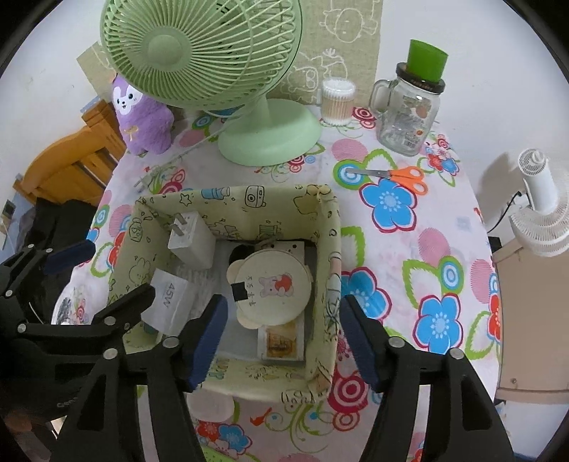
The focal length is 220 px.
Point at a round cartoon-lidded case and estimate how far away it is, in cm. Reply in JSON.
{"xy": [277, 283], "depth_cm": 20.0}
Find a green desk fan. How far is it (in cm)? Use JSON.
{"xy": [222, 71], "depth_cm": 13.9}
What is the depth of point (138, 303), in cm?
11.5
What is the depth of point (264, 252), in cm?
21.3
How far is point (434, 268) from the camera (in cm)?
22.3
